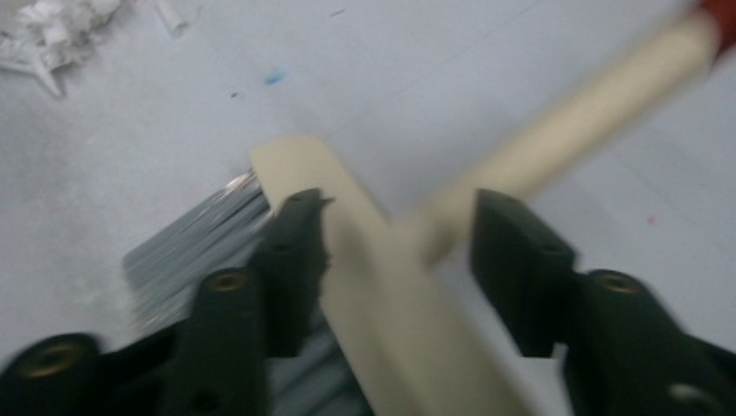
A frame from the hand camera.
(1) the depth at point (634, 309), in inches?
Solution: 2.5in.
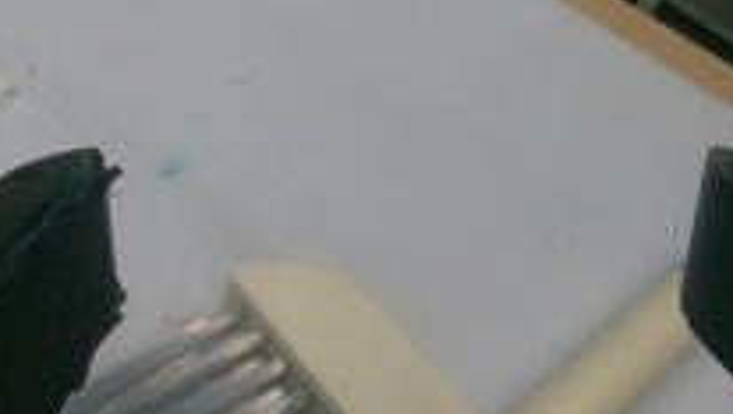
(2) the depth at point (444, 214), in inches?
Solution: 11.1in.
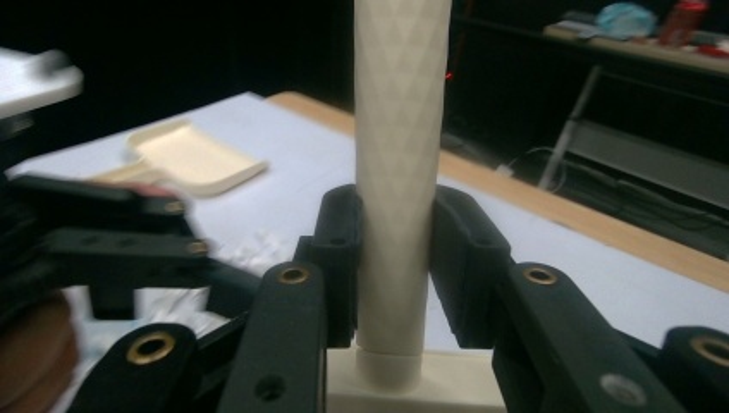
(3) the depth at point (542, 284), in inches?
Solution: 2.8in.
